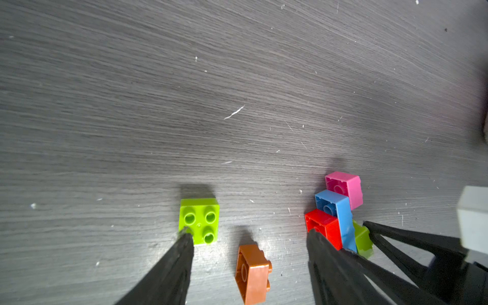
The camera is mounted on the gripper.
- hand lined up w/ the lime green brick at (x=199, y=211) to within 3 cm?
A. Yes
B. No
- B
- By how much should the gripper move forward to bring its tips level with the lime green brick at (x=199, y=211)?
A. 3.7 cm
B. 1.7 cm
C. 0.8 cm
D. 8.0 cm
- A
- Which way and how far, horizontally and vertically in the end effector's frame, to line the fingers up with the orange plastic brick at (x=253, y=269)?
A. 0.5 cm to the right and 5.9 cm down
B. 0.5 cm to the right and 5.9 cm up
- A
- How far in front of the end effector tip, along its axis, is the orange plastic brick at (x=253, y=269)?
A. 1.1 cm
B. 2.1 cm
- B
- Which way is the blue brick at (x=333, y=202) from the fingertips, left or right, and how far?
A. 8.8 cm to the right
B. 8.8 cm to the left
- A
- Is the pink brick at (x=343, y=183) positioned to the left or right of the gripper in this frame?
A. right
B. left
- A
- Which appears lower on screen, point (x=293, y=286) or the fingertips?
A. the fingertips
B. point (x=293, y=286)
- B
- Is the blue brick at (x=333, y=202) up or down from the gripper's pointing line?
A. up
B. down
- B
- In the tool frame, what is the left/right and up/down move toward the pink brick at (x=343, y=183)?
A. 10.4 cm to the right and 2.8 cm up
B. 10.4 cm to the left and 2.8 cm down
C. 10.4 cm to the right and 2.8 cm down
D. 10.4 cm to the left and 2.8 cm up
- C
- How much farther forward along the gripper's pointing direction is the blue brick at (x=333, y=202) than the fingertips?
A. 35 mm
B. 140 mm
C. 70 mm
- C
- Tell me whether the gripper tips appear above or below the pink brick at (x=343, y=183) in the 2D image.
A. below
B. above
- A
